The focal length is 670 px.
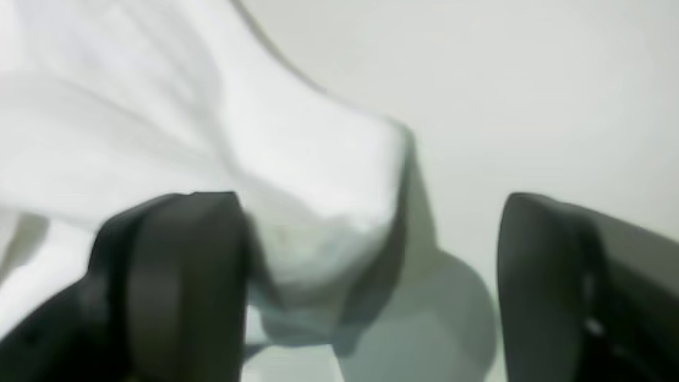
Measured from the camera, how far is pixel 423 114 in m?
0.16

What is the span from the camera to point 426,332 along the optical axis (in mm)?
153

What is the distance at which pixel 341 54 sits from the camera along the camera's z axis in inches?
6.62

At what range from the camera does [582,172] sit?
13.9 cm

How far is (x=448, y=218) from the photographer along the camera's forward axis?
152 millimetres

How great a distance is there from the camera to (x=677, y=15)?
0.13 metres

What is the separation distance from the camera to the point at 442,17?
0.514ft

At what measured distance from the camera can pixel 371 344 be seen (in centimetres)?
16.0

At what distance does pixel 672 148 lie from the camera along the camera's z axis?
0.13 metres
